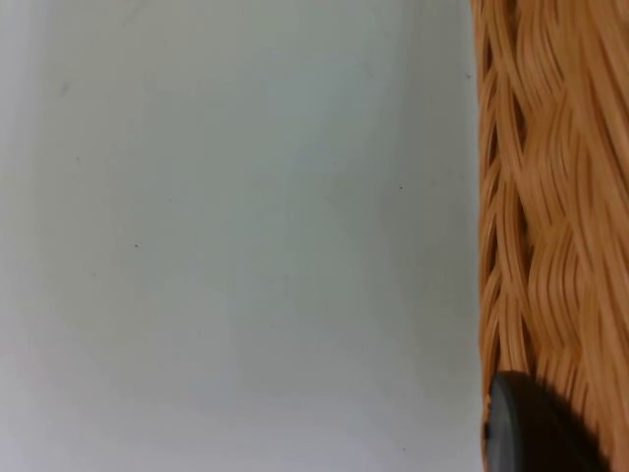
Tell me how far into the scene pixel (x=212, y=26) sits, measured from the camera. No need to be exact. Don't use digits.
three hundred eight millimetres

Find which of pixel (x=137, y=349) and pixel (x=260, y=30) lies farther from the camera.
pixel (x=260, y=30)

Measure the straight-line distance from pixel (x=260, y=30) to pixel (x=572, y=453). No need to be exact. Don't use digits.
two hundred sixty-eight millimetres

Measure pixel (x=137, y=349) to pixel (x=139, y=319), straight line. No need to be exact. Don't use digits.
thirteen millimetres

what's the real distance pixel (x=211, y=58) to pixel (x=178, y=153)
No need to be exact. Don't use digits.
fifty-four millimetres

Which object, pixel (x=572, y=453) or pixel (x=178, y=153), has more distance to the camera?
pixel (x=178, y=153)

